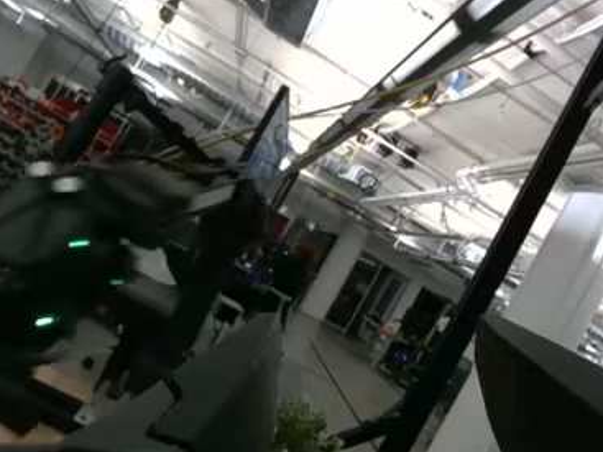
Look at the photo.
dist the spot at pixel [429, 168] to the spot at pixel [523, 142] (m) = 1.17
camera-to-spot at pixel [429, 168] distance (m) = 5.35
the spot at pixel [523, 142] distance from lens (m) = 4.32
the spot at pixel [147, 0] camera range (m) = 5.12
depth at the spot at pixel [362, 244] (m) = 5.52
